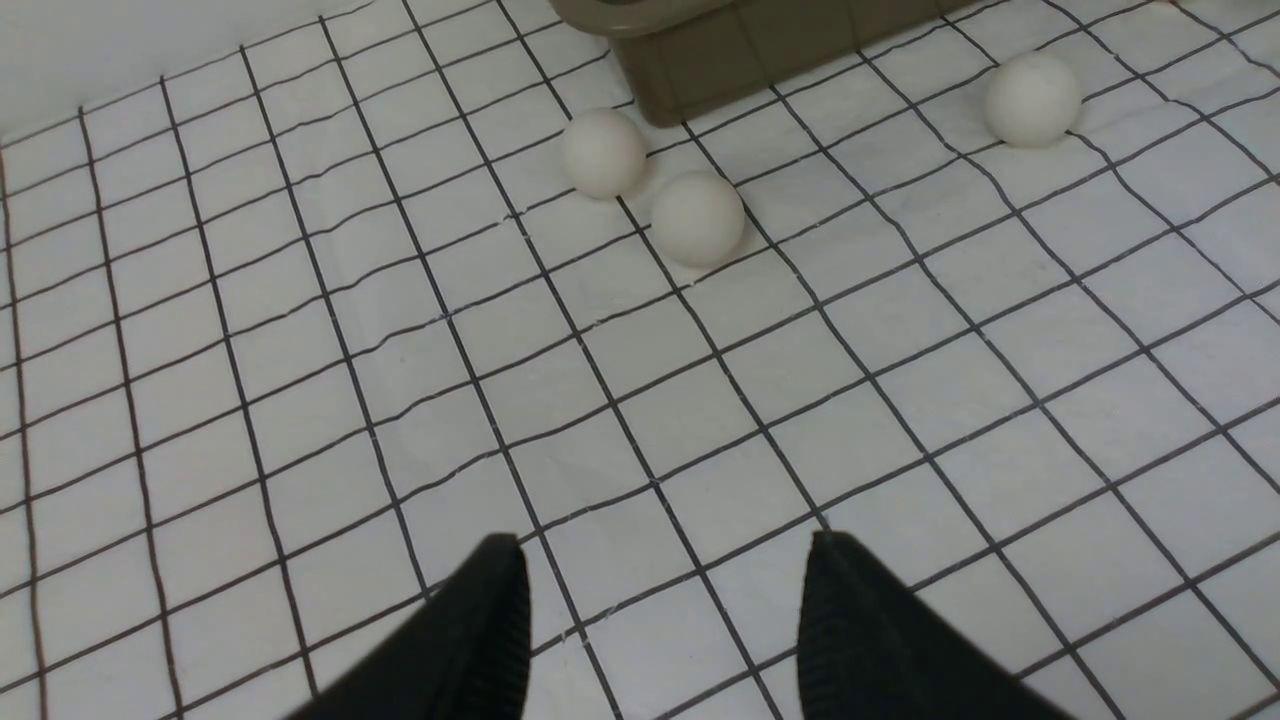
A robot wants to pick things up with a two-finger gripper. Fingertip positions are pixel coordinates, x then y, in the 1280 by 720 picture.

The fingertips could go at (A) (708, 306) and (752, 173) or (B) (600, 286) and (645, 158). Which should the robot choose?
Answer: A

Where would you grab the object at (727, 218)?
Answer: [[640, 252], [758, 212]]

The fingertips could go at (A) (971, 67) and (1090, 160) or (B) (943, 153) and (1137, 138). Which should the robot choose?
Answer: A

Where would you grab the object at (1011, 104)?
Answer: [[960, 99], [1101, 124]]

